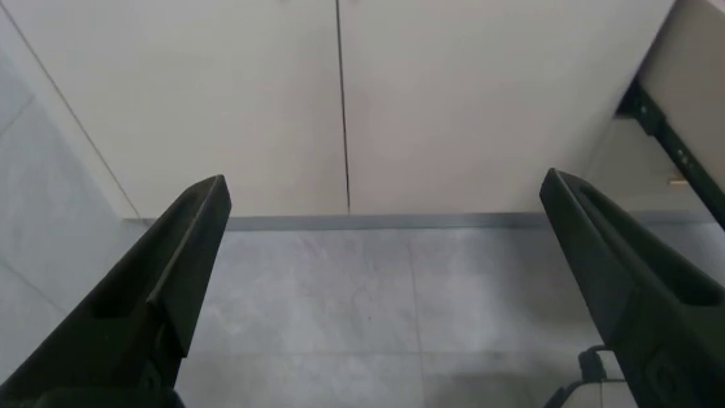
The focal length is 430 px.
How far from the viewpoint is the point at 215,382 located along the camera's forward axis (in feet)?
2.491

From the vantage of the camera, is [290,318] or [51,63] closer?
[51,63]

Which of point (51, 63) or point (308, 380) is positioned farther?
point (308, 380)

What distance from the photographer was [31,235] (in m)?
0.620

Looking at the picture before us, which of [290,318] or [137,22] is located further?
[290,318]

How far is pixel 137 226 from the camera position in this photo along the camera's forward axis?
906mm

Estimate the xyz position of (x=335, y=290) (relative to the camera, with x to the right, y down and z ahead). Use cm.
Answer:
(-5.4, 18.1, 88.3)

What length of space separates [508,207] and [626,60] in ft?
1.101

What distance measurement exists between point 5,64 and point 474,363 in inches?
34.73

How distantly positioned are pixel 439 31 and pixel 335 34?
0.138 meters

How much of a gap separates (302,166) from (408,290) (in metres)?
0.346

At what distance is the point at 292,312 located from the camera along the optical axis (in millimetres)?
852

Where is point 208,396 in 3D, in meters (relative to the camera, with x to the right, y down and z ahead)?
(-0.275, 0.346, 0.743)

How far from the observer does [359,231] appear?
3.198 ft

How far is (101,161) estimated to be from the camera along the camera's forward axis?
2.390 feet

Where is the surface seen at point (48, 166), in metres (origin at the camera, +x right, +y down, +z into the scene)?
(-0.498, -0.059, 0.653)

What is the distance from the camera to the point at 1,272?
0.564 metres

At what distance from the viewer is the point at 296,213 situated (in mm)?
845

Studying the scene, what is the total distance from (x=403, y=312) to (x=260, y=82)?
516mm

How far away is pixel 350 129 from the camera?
0.683 metres

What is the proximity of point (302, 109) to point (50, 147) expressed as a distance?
0.409 metres
